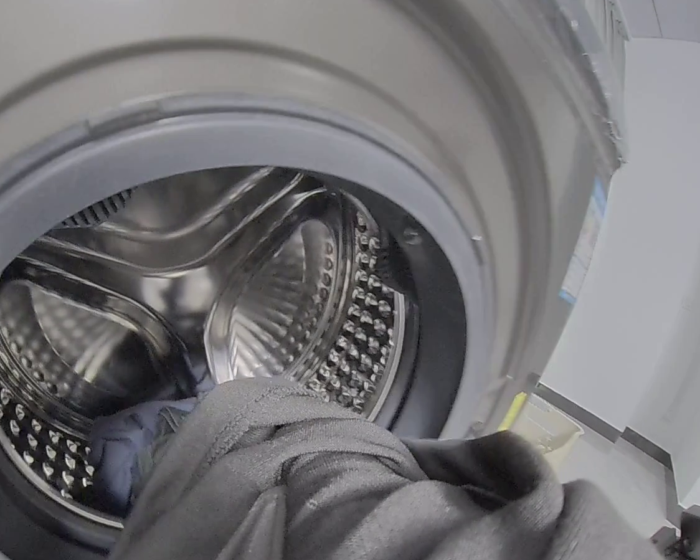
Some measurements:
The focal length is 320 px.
Q1. How far off is the surface at (122, 58) from whoever took this picture? Reply in plain English.
A1. Close to 66 mm.

Q2. The surface at (432, 199) and the surface at (187, 319): which is further from the camera? Reply in plain English.
A2. That's the surface at (187, 319).

Q3. Is the surface at (89, 541) less than 300 mm from the camera?
A3. Yes.

